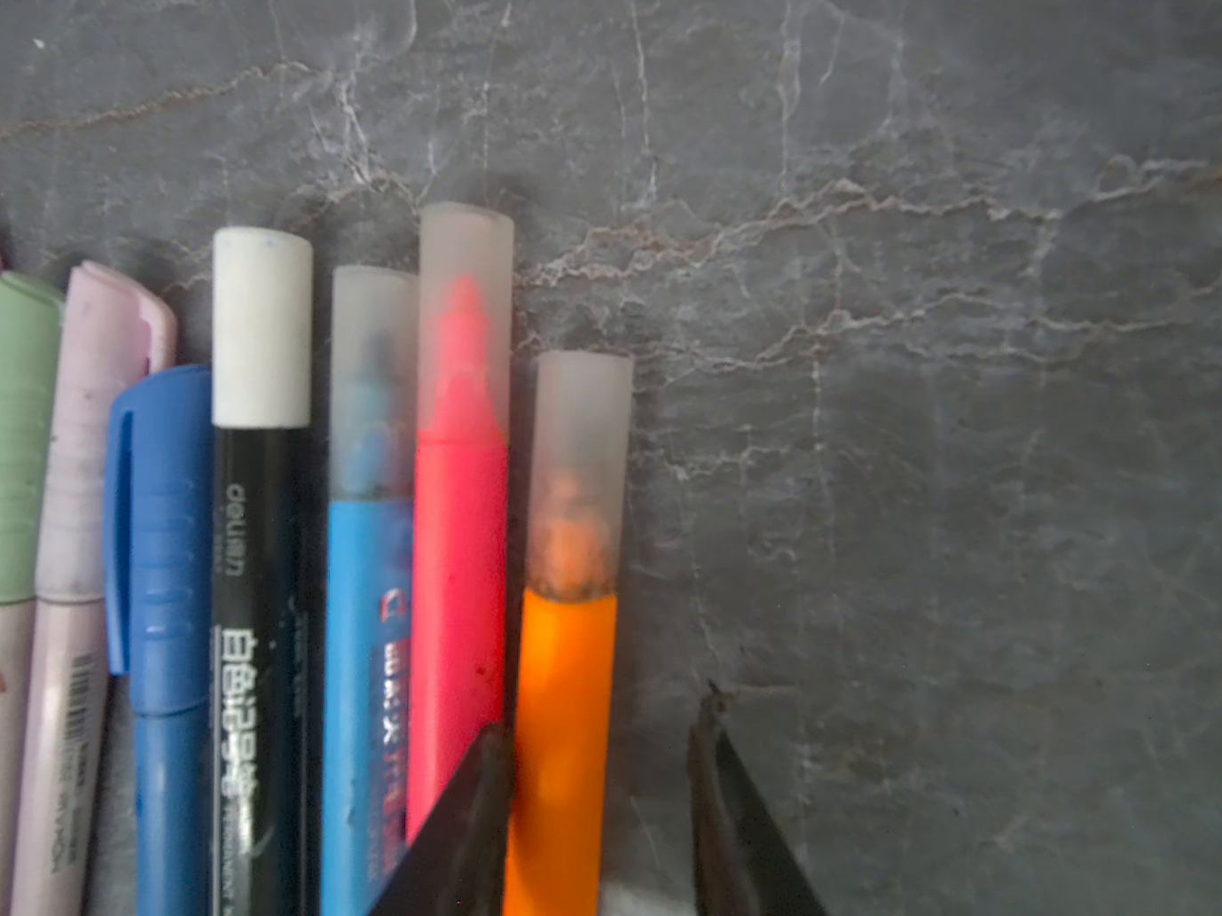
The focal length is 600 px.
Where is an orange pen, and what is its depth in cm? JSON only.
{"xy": [567, 716], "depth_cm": 8.8}
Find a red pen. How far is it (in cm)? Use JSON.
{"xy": [466, 235], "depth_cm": 9.5}
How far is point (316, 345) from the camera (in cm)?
11.2
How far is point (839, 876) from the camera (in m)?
0.097
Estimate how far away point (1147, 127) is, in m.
0.088
